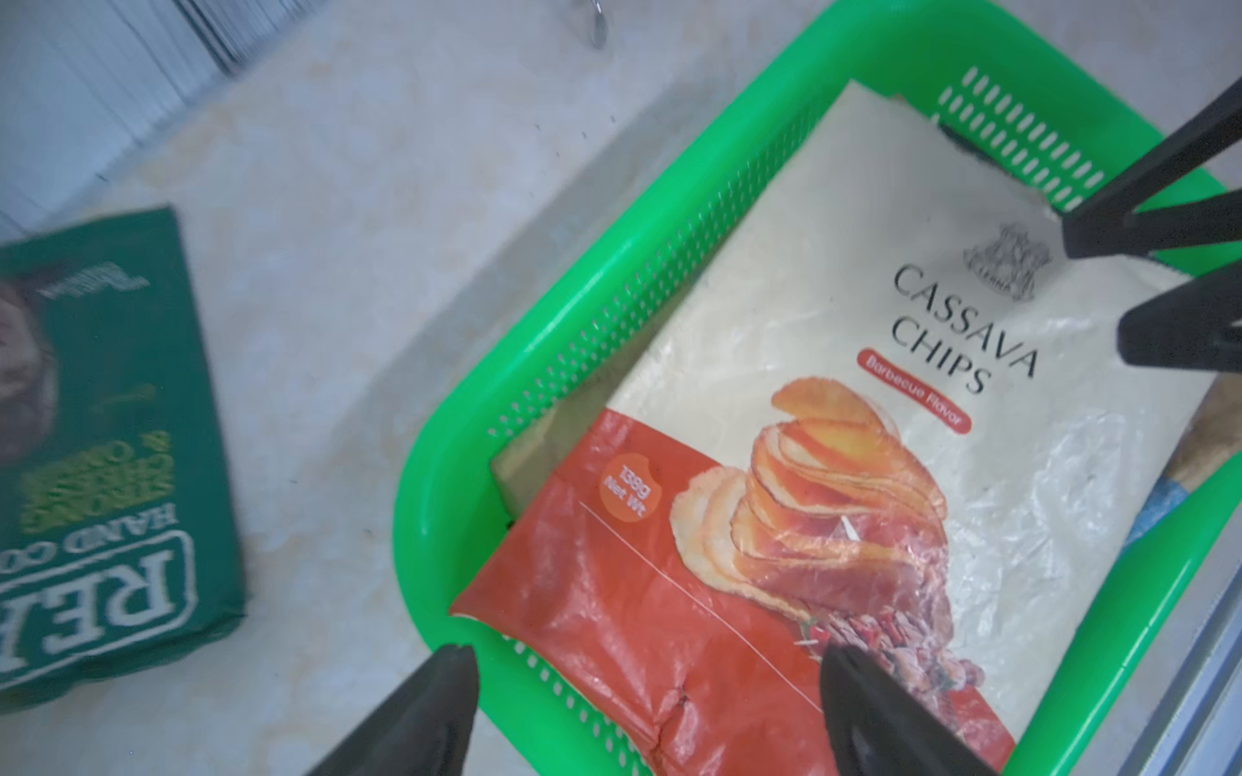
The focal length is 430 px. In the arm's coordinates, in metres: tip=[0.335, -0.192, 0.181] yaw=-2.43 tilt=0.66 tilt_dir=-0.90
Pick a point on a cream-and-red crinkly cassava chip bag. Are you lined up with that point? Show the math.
Cream-and-red crinkly cassava chip bag: at (839, 376)
Going straight down, the gripper lands at: (629, 587)
Offset right in the image: about 0.086 m
Offset up in the image: about 0.077 m
Image right, in the arm's axes = (cos(yaw), sin(yaw)) = (cos(-2.43), sin(-2.43)) = (-0.757, -0.653)
Image up, in the arm's axes = (-sin(yaw), cos(yaw)) = (0.653, -0.757)
Move = offset right * image right + offset up * image up = 0.086 * (-0.757, -0.653) + 0.077 * (0.653, -0.757) = (-0.015, -0.114) m
New position = tip + move = (0.335, -0.192) + (-0.015, -0.114) = (0.320, -0.306) m
Length of the move = sqrt((-0.015)^2 + (-0.114)^2) = 0.115 m
Lined up (within 0.02 m)? 0.115 >= 0.02, so no
